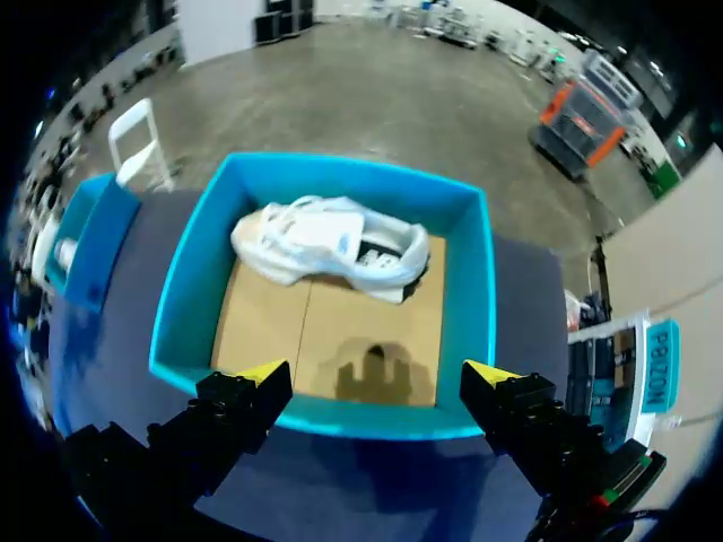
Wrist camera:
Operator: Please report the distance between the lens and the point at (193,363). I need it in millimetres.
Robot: Roughly 245 mm.
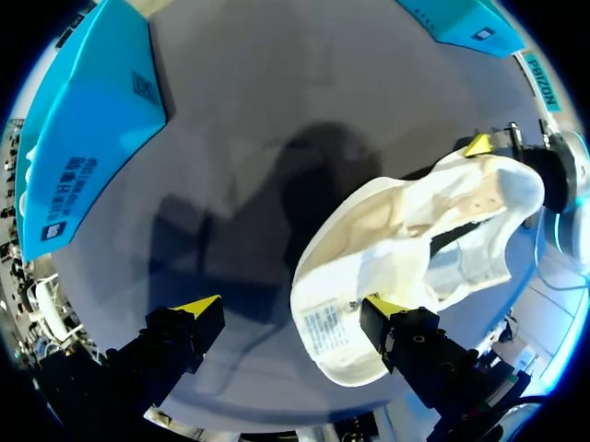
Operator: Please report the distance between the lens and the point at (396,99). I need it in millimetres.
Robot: Roughly 160 mm.
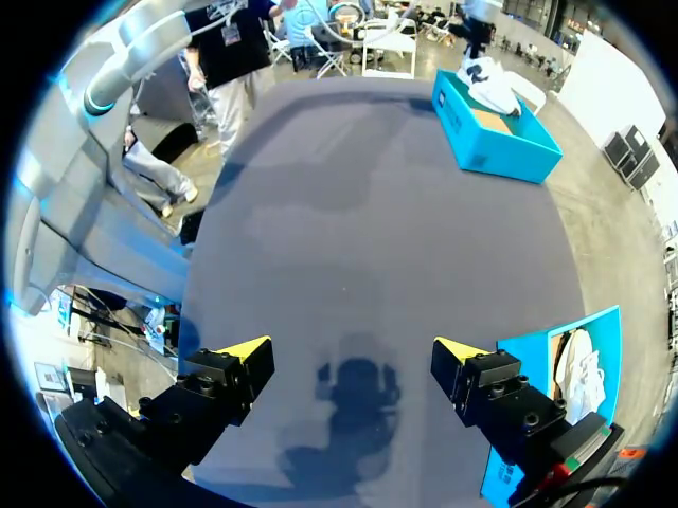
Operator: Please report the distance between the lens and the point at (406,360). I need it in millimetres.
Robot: Roughly 337 mm.
